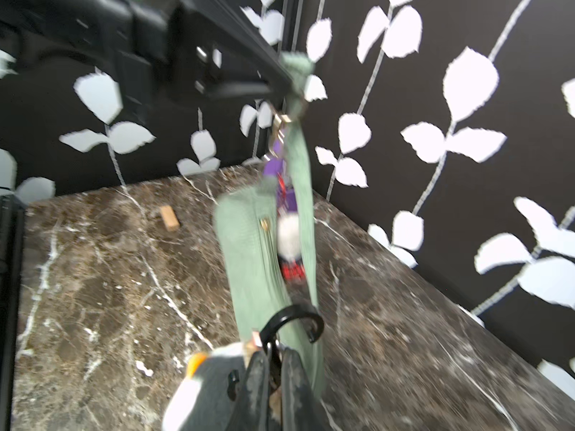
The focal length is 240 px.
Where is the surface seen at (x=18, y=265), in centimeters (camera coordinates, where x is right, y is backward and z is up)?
(-48.2, -39.9, -8.4)

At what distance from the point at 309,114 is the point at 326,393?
0.652 m

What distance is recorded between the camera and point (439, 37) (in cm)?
45.6

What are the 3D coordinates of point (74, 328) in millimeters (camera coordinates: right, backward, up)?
(-323, -340, -159)

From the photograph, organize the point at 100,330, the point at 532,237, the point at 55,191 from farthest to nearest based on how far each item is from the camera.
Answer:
the point at 55,191 > the point at 532,237 > the point at 100,330

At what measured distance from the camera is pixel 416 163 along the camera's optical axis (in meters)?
0.536

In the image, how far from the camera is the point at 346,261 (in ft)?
1.849

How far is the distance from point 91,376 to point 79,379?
0.045ft

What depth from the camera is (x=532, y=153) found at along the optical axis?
400mm

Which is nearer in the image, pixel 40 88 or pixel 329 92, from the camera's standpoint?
pixel 40 88

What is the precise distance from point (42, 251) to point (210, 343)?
1.214 feet

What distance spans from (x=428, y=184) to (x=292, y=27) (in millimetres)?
549

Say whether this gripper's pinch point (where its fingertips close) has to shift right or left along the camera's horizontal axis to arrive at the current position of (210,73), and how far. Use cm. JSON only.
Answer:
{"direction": "left", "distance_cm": 4.6}

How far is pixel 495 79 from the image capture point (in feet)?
1.356

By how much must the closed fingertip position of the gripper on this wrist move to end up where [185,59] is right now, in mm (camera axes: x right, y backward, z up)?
(-55, -47, 139)

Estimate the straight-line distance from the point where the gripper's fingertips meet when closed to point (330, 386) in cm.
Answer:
32.7

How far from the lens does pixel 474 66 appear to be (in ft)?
1.409

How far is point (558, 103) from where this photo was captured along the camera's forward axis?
1.214ft

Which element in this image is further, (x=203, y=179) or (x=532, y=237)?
(x=203, y=179)

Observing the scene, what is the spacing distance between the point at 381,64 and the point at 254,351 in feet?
2.011

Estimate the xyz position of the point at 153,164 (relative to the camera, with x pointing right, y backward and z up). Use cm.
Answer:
(-39.1, -68.1, 13.7)

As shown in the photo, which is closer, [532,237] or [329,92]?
[532,237]

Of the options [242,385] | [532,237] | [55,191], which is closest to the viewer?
[242,385]

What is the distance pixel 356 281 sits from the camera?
0.524 meters

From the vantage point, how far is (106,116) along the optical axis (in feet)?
1.839

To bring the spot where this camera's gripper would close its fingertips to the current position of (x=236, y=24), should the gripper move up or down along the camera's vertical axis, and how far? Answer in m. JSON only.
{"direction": "up", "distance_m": 0.150}

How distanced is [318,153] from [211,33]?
63.7 cm
